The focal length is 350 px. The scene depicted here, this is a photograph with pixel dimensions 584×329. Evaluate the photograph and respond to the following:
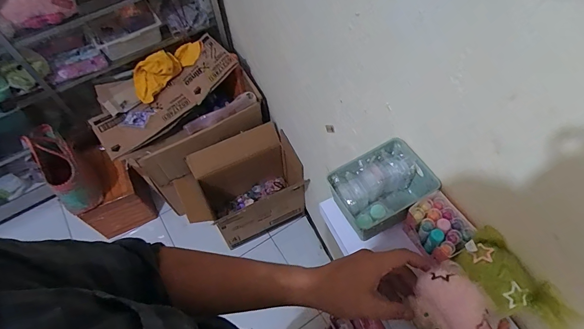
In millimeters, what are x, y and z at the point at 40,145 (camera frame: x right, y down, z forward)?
(-882, -67, 1223)

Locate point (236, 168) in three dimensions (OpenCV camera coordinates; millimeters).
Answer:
(-233, 15, 1466)

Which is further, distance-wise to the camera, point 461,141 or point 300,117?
point 300,117

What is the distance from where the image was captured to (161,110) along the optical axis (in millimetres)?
1365

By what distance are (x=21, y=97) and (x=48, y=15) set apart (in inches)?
14.15

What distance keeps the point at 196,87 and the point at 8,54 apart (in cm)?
59.4

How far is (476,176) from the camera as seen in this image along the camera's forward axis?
43.7cm

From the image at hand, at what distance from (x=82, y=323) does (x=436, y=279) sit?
0.370 meters

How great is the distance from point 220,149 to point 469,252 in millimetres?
1088

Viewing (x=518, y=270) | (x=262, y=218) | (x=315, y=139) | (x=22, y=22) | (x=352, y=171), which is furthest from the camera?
(x=315, y=139)

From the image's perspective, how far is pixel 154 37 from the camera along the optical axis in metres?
1.313

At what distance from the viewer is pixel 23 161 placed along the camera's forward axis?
56.78 inches

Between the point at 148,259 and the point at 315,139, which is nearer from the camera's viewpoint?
the point at 148,259

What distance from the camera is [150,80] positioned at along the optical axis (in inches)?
54.38

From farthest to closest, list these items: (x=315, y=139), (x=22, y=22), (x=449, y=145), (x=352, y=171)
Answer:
(x=315, y=139), (x=22, y=22), (x=352, y=171), (x=449, y=145)

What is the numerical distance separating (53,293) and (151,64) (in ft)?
3.995

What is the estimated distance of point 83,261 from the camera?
351mm

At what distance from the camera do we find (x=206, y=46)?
4.639ft

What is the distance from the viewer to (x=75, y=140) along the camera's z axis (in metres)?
1.462

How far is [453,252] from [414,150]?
0.160m

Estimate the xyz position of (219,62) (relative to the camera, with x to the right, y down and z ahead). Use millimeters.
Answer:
(-285, -400, 1368)

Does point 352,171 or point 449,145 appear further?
point 352,171

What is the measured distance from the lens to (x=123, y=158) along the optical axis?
128.2 cm
